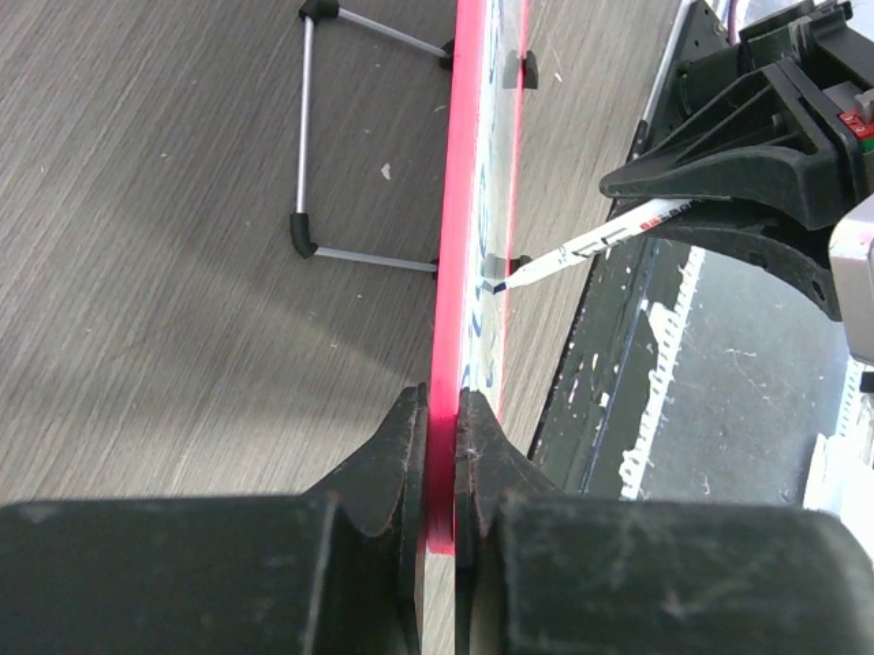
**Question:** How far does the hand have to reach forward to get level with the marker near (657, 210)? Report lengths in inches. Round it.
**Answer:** 4 inches

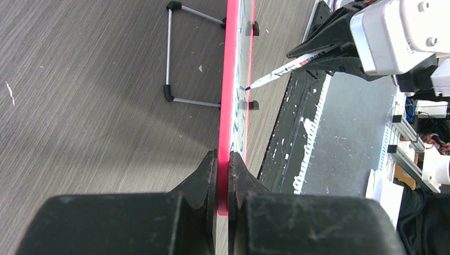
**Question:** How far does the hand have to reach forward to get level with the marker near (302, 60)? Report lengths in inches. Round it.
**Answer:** 6 inches

